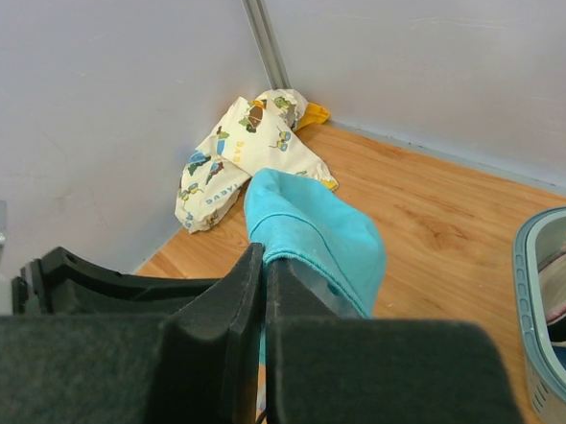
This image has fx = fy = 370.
From the lens, the spot at (x=134, y=194) is about 0.717 m away.
The spot at (x=19, y=243) and the spot at (x=547, y=177) sit about 0.857 m from each other.
By my estimate, the spot at (x=547, y=177) is 0.589 m from the camera.
The camera sees the spot at (x=223, y=11) at a depth of 0.705 m.
